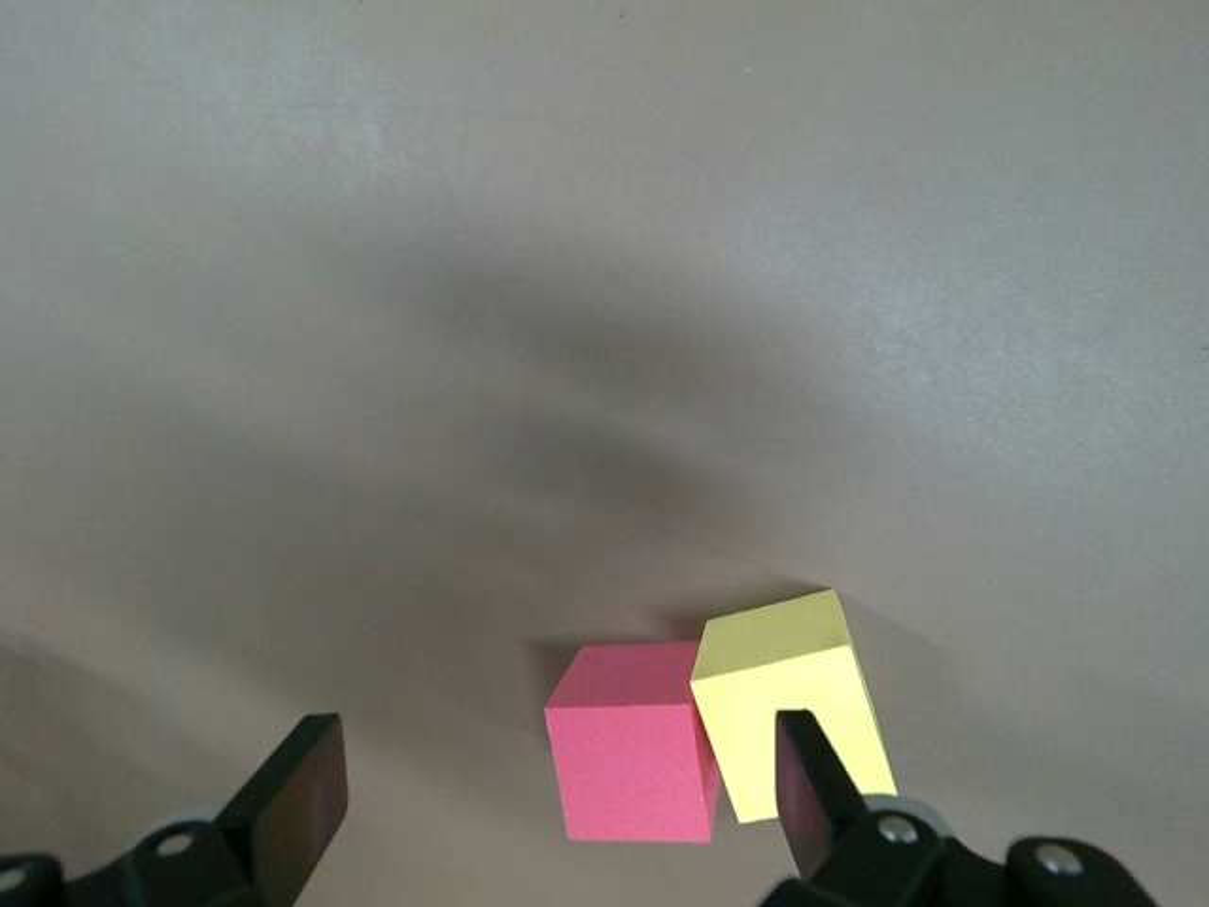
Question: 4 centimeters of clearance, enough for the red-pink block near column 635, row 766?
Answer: no

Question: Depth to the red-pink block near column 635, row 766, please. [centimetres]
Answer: about 28.9 centimeters

